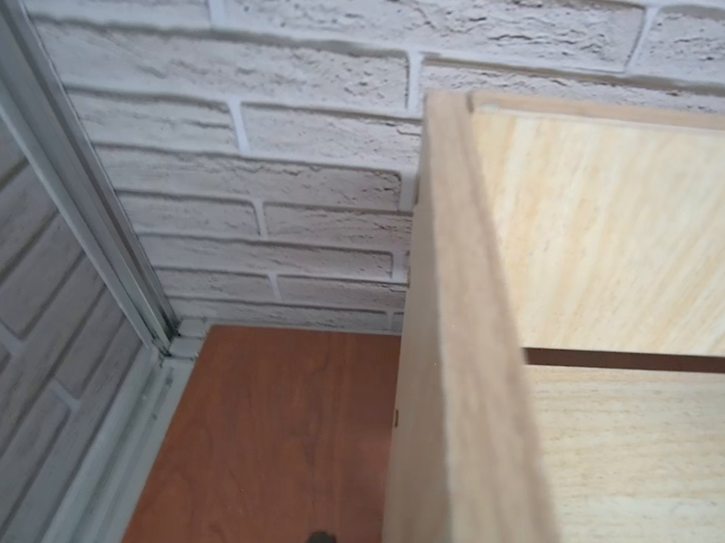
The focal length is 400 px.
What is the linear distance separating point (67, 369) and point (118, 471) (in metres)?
0.107

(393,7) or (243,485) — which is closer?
(393,7)

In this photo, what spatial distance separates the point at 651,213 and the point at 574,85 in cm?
25.6

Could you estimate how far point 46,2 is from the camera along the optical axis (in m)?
0.348

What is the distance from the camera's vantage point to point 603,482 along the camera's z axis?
0.141m

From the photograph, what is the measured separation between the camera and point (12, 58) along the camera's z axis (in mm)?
352

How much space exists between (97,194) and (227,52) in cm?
18.9

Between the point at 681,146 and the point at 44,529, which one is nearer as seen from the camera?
the point at 681,146

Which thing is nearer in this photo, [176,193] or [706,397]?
[706,397]

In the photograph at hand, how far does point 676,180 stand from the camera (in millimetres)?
106

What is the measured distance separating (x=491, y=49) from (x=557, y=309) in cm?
24.6

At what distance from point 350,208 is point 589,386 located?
296 millimetres

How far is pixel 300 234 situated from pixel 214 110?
0.129 metres

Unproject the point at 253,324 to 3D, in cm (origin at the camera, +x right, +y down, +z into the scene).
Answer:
(-13.8, 6.8, 55.0)

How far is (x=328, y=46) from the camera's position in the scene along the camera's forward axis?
0.333 meters

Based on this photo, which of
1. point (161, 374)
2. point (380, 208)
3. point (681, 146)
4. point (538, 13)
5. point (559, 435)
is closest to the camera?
point (681, 146)

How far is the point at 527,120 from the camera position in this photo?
10.6 cm

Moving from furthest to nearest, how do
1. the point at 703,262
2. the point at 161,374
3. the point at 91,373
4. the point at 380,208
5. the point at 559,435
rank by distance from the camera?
1. the point at 161,374
2. the point at 91,373
3. the point at 380,208
4. the point at 559,435
5. the point at 703,262

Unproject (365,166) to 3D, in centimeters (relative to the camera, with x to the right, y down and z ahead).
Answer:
(0.6, -8.9, 39.0)

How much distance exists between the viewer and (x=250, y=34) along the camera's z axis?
13.26 inches

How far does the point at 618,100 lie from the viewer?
0.320m

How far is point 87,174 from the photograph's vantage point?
16.54 inches

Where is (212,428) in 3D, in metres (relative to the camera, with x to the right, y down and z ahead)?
(-0.152, 0.155, 0.432)
